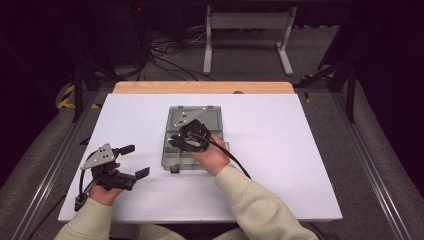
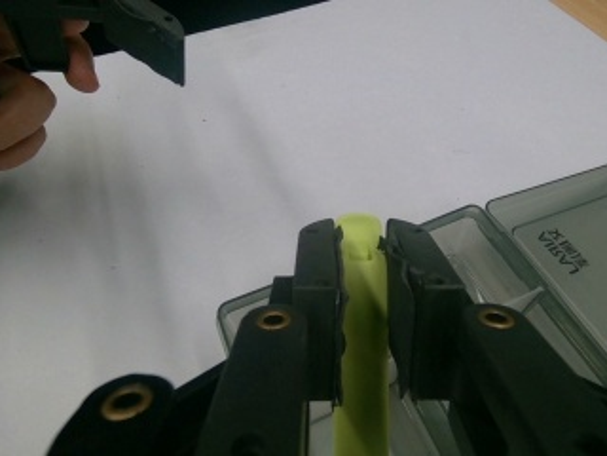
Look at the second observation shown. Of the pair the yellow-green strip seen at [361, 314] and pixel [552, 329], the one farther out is pixel [552, 329].
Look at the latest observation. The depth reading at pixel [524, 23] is 34.2 cm.
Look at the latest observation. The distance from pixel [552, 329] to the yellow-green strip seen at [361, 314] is 12.8 cm.
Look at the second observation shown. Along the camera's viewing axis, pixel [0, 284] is 23.5 cm out.
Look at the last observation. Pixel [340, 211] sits 24.6 cm from the camera.
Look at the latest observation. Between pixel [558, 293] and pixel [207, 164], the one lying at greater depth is pixel [207, 164].
